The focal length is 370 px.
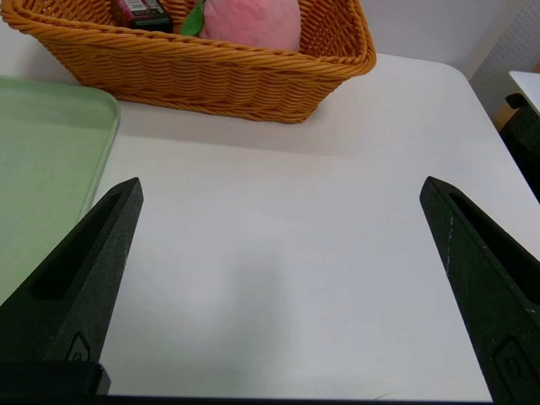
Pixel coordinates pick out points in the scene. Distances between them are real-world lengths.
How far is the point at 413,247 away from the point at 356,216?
0.169ft

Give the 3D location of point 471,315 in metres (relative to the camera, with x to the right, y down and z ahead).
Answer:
(0.053, 0.030, 0.099)

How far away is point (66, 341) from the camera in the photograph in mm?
71

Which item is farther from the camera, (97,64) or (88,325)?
(97,64)

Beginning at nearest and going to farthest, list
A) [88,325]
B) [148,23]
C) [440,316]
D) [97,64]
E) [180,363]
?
1. [88,325]
2. [180,363]
3. [440,316]
4. [97,64]
5. [148,23]

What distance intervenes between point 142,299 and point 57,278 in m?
0.159

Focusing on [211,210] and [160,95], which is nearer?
[211,210]

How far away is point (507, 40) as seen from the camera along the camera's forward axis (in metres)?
1.253

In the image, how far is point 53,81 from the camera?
0.352 meters

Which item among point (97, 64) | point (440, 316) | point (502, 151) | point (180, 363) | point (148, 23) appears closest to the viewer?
point (180, 363)

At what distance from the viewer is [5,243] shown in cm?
23.5

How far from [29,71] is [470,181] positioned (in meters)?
0.458

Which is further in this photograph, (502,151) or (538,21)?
(538,21)

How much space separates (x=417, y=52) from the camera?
510mm

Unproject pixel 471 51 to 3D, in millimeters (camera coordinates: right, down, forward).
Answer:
(276, -208, 522)

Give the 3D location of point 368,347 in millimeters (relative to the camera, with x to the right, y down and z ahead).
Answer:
(65, 96, 244)

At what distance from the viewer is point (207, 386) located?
0.207 m

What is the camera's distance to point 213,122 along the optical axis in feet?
1.184

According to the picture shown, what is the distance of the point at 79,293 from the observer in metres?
0.077

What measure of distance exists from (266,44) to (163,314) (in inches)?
9.70

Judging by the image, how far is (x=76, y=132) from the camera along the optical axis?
1.022 ft

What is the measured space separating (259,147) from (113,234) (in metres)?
0.261

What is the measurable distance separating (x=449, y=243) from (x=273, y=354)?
0.150 meters
